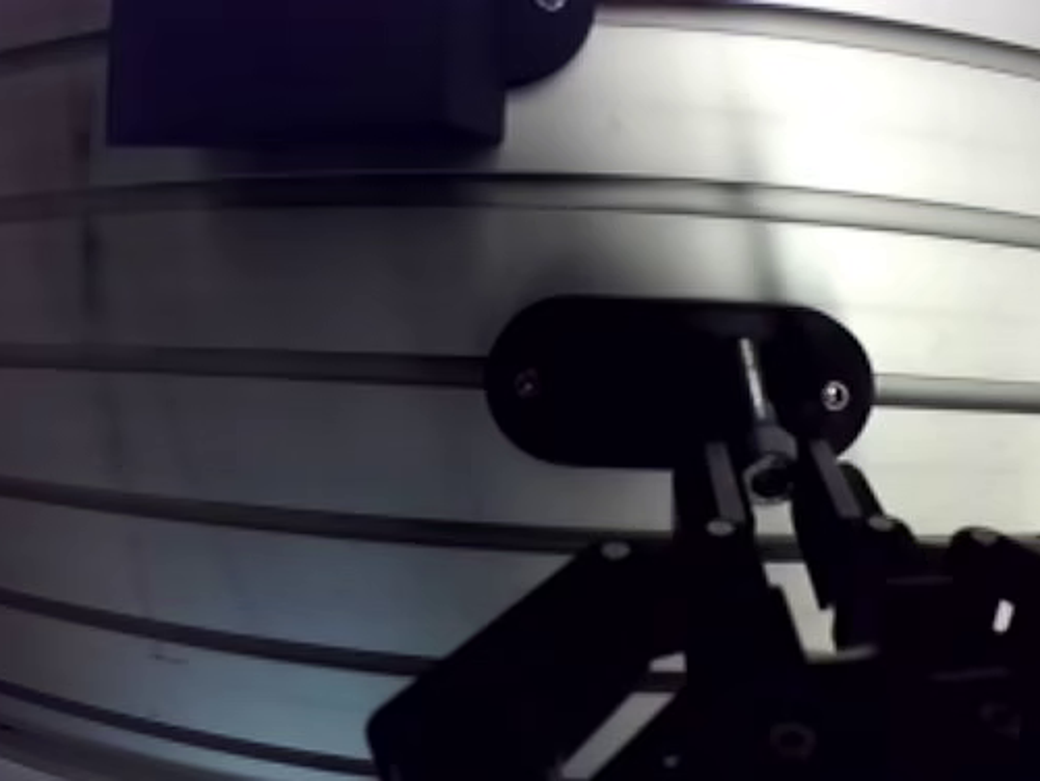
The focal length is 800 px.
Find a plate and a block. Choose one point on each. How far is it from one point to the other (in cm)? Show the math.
Plate: pixel (621, 385), depth ≈ 20.4 cm
Block: pixel (299, 75), depth ≈ 12.9 cm
Difference in the image plane ≈ 8.1 cm
Depth difference = 20.4 - 12.9 = 7.5 cm
Straight-line distance = √(difference in the image plane² + depth difference²) = √(8.1² + 7.5²) = 11.0 cm
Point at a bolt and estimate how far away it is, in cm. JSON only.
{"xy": [750, 379], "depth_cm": 19.2}
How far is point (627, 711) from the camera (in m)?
0.25
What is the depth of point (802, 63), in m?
0.19
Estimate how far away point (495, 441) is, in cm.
22.3
